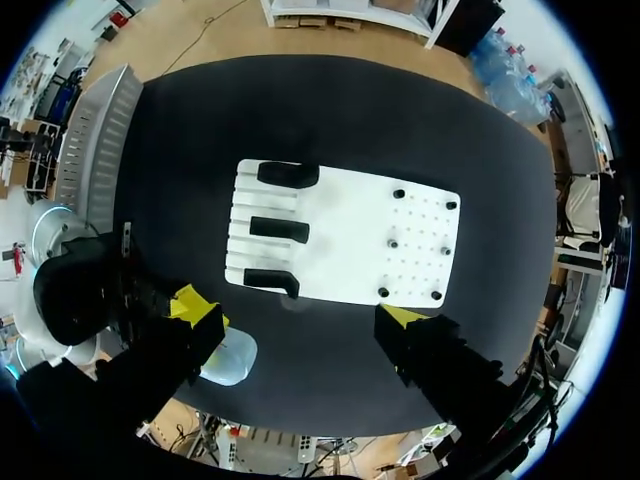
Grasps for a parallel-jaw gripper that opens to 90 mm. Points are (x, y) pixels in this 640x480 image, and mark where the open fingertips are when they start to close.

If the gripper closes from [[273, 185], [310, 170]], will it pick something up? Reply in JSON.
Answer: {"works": false, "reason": "too_narrow"}

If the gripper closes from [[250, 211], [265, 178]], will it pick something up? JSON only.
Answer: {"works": false, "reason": "finger_hits_object"}

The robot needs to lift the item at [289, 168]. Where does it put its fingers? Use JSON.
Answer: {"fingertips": [[285, 197], [293, 157]]}

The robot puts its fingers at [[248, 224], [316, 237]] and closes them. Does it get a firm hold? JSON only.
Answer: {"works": true}

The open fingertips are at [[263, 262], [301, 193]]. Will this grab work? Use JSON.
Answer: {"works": false, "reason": "blocked"}

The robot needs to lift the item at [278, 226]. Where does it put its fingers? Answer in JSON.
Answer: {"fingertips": [[279, 246], [284, 210]]}

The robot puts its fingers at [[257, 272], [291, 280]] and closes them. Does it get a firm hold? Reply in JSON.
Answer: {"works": false, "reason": "too_narrow"}

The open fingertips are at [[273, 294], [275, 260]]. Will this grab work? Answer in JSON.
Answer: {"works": true}

